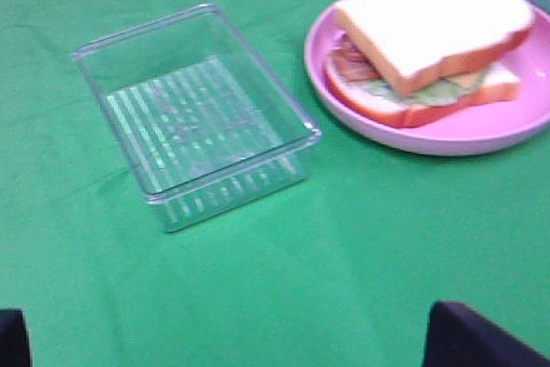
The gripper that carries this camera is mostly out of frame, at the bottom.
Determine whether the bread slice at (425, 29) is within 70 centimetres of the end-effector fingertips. yes
